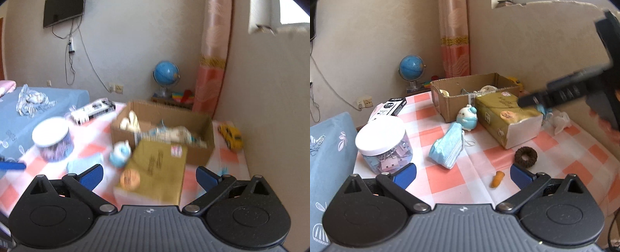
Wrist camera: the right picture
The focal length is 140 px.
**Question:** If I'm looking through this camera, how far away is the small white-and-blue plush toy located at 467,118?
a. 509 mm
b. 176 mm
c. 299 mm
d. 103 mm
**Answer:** c

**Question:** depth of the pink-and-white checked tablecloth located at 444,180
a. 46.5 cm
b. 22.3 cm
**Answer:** b

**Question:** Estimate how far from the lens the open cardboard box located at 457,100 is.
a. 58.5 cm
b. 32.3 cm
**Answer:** b

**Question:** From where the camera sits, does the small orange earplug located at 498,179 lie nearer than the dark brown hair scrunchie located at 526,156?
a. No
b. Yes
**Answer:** b

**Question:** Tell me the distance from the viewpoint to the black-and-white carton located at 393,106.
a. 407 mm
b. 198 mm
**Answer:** a

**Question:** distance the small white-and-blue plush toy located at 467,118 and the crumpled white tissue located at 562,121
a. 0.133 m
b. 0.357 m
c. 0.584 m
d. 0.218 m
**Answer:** d

